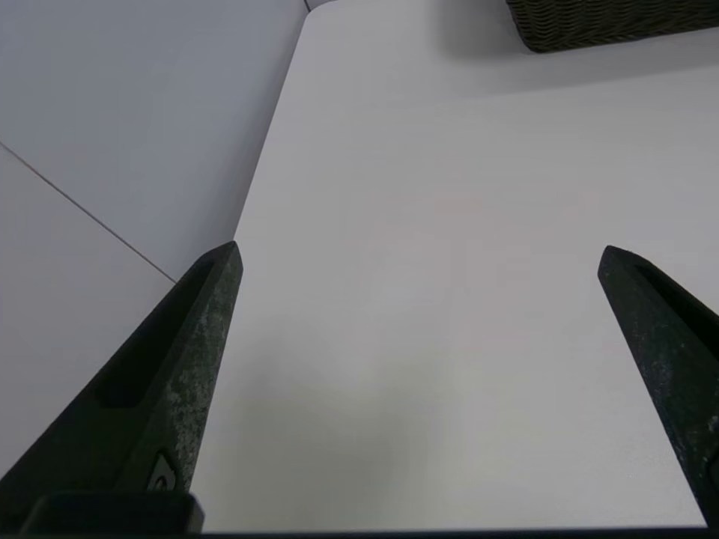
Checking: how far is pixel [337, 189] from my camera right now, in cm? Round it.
42
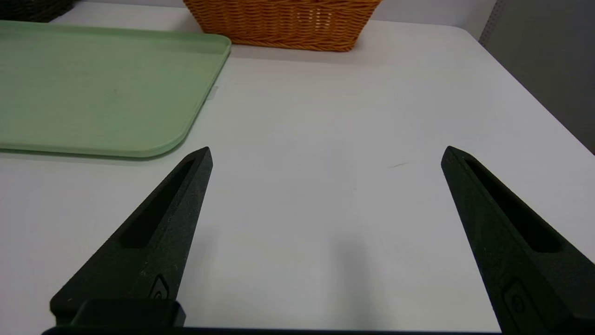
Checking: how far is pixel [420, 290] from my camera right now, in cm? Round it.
19
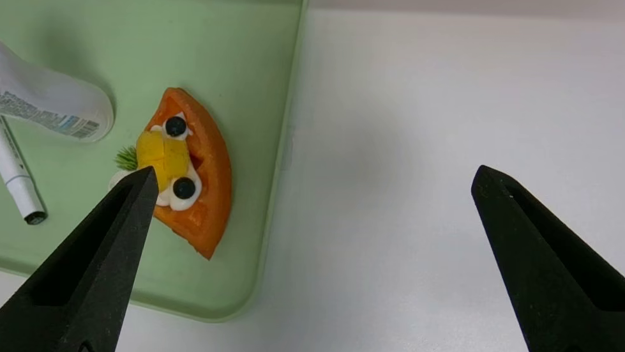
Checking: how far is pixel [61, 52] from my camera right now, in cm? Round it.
33
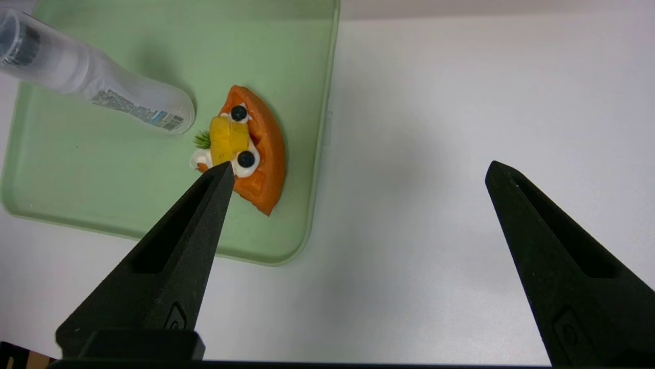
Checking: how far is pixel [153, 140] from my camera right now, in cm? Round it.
34
